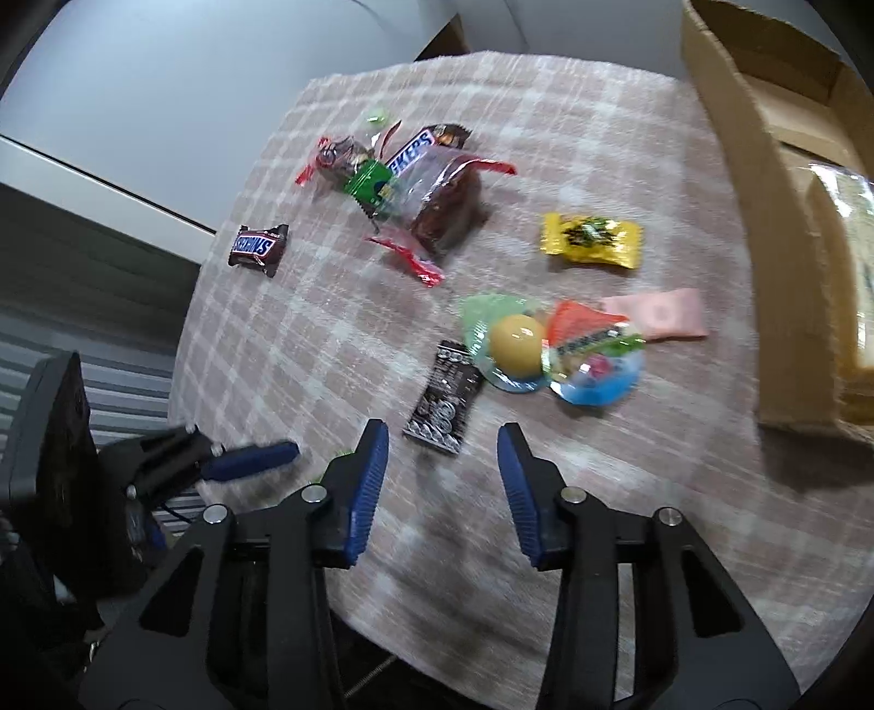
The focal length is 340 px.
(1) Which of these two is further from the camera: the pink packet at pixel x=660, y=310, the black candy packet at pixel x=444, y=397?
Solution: The black candy packet
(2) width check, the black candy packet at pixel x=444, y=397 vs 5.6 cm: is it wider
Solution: No
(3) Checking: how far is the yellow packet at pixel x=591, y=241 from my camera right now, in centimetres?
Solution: 13.5 cm
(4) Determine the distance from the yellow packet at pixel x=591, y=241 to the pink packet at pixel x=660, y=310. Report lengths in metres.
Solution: 0.044 m
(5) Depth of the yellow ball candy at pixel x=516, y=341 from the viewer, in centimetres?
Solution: 13.6 cm
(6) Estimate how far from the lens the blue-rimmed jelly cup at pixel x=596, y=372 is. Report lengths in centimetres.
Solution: 11.8 cm
